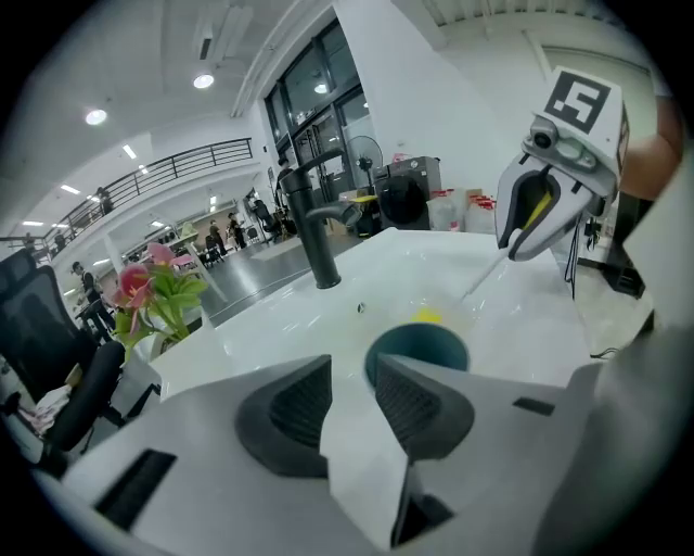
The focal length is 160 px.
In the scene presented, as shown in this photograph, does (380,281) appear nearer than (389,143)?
Yes

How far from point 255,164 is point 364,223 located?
4530 millimetres

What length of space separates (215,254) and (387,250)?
5.007m

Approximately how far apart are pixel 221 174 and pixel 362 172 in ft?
13.852

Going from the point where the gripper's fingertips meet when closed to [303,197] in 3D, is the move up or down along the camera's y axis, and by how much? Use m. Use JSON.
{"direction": "up", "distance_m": 0.161}

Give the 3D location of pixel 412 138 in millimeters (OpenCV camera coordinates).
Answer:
(825, -1838, 1710)

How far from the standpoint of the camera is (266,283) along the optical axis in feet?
5.797

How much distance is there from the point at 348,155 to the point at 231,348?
11.402ft

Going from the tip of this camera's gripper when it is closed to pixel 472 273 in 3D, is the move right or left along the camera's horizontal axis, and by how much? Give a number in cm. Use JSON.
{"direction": "right", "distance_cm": 21.4}

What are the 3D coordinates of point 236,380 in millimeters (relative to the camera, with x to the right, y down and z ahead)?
(-56, 51, 63)

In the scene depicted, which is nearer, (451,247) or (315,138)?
(451,247)

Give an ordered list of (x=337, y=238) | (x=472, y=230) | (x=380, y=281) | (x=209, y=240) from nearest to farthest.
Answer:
(x=380, y=281) < (x=472, y=230) < (x=337, y=238) < (x=209, y=240)

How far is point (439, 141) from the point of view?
60.07 inches

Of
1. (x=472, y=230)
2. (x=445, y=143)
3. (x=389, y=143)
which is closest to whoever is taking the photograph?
(x=472, y=230)

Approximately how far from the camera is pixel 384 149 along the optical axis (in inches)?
80.24

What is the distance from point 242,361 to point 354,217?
0.207 m

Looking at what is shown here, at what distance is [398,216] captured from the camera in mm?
1691

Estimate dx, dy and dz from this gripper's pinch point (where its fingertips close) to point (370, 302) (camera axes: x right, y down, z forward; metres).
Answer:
(0.024, -0.012, 0.151)

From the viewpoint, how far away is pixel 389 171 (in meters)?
1.491

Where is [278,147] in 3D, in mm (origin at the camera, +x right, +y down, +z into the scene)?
(-2024, -3636, 3653)

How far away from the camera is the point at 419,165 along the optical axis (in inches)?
49.92

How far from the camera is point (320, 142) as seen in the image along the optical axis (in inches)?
116.60

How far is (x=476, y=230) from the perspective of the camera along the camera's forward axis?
1151 millimetres

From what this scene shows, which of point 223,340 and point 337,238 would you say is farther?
point 337,238

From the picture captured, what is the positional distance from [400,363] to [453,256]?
11.28 inches

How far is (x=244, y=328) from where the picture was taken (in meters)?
0.203

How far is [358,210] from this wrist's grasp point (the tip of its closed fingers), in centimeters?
13.8
